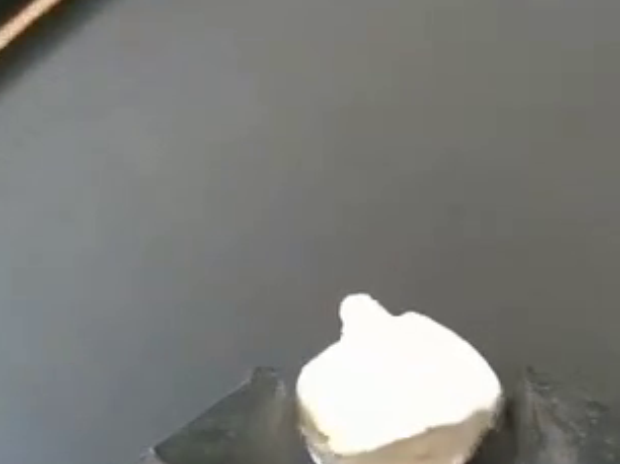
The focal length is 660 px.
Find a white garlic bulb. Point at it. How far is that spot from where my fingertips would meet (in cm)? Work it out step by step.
Where the fingertips would meet: at (401, 396), depth ≈ 11.0 cm
White garlic bulb: at (394, 426), depth ≈ 10.3 cm
Ahead = object depth - fingertip depth = 10.3 - 11.0 = -0.7 cm
Right of the fingertips ≈ -0.2 cm
Down from the fingertips ≈ 0.4 cm
Total distance = √(ahead² + right² + down²) = √((-0.7)² + (-0.2)² + 0.4²) = 0.8 cm
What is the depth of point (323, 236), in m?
0.120
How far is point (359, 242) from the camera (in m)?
0.119
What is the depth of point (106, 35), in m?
0.143
